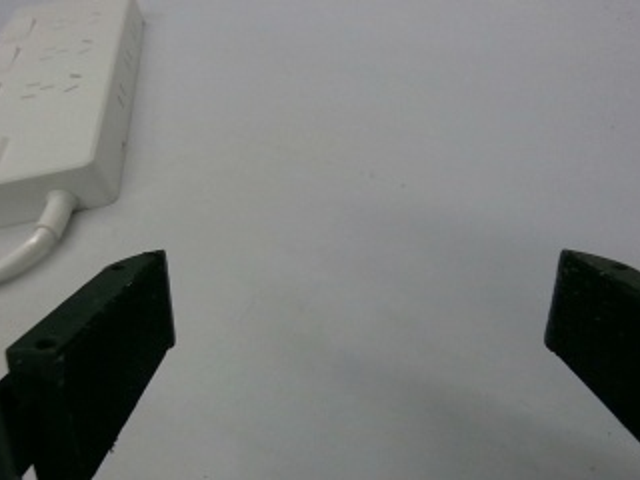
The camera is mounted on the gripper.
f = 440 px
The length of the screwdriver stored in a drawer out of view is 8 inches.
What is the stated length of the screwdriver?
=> 8 inches
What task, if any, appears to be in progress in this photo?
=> No clear task; the gripper is open and empty.
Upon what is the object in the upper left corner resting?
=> The white power strip is resting on the pale, plain surface.
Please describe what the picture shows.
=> Two dark gripper fingers are held open over a plain, pale surface, with a white power strip and part of its cord at the upper left.
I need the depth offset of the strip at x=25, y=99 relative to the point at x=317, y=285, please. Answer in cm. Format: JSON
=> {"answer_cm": 6.5}
